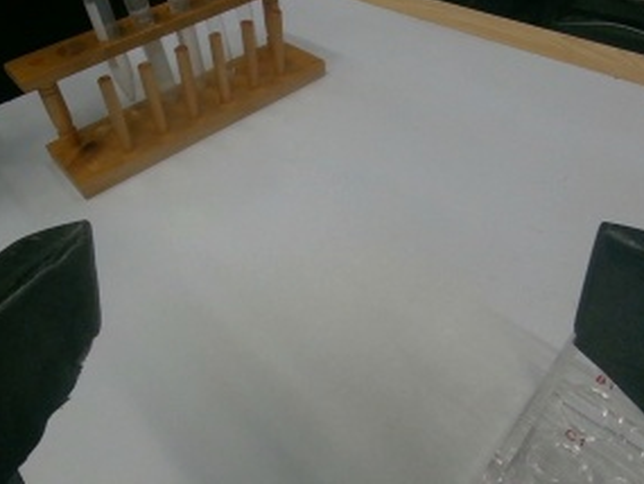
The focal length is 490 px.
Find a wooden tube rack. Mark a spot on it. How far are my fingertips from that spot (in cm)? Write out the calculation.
Where the fingertips would meet: pixel (325, 240), depth: about 11.2 cm
Wooden tube rack: pixel (102, 152), depth: about 37.1 cm
Forward = object depth - fingertip depth = 37.1 - 11.2 = 25.9 cm
Right of the fingertips: about -14.7 cm
Down from the fingertips: about -5.1 cm
Distance = sqrt(forward^2 + right^2 + down^2) = sqrt(25.9^2 + (-14.7)^2 + (-5.1)^2) = 30.2 cm
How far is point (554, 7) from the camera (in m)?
1.59
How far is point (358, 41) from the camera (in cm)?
49.7
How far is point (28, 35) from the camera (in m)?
0.99
